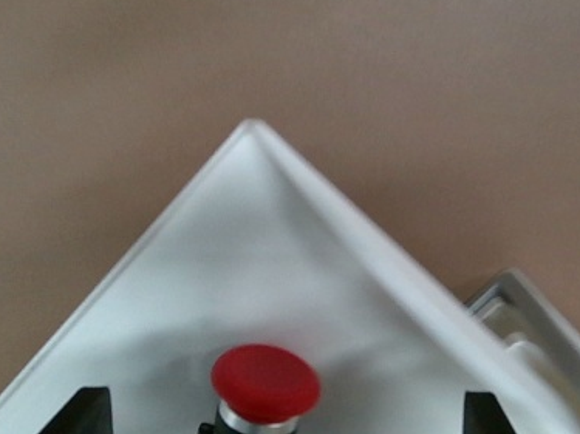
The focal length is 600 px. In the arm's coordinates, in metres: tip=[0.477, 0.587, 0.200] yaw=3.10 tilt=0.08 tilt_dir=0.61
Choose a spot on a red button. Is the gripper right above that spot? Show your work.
Red button: at (265, 380)
Where the gripper would land: (312, 326)
Gap right in the image: about -0.014 m
Gap up in the image: about -0.013 m
Image right, in the arm's axes = (cos(yaw), sin(yaw)) = (cos(3.10), sin(3.10)) = (-0.999, 0.042)
Image up, in the arm's axes = (-sin(yaw), cos(yaw)) = (-0.042, -0.999)
Move = gap right * image right + gap up * image up = -0.014 * (-0.999, 0.042) + (-0.013) * (-0.042, -0.999) = (0.015, 0.012) m
Target = tip + move = (0.477, 0.587) + (0.015, 0.012) = (0.492, 0.599) m
Length of the move = sqrt(0.015^2 + 0.012^2) = 0.019 m
Lined up (within 0.02 m)? 0.019 < 0.02, so yes
